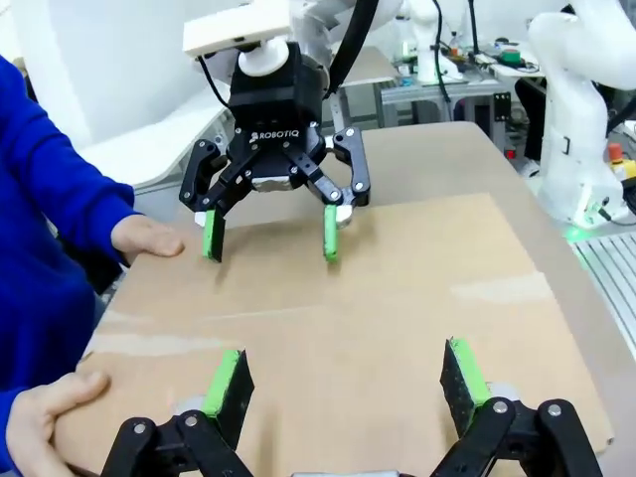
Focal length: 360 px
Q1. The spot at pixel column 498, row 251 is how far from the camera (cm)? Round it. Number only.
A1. 25

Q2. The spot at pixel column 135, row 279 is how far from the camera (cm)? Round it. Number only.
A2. 30

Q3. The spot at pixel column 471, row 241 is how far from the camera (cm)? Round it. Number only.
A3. 26

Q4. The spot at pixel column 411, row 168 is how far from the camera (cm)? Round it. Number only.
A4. 57

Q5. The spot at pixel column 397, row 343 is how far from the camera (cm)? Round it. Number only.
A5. 21

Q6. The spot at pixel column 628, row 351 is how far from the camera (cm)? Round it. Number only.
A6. 25

